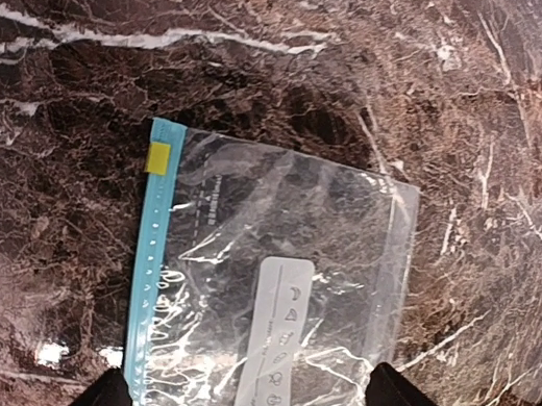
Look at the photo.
What's the depth of point (501, 121) in this frame?
A: 48 cm
B: 30 cm
-> B
Give the 3D distance separating point (490, 373) and point (536, 86).
A: 64 cm
B: 19 cm
C: 35 cm
-> C
What's the camera depth reading for point (536, 86)?
A: 116 cm
B: 35 cm
C: 213 cm
D: 63 cm
-> B
How far from the camera would you say point (256, 122) is?
A: 18 cm
B: 146 cm
C: 37 cm
D: 73 cm
-> A
How far from the camera would you say point (485, 175) is?
A: 53 cm
B: 29 cm
-> B
What distance separates point (454, 387) from the camera?
A: 65 cm
B: 31 cm
C: 285 cm
D: 136 cm
-> B
Figure out whether point (372, 358) or point (490, 373) is nearer the camera.
A: point (490, 373)
B: point (372, 358)
-> B
Any idea how far point (485, 175) is from point (372, 358)?
A: 9 cm
B: 19 cm
C: 27 cm
D: 13 cm
-> B
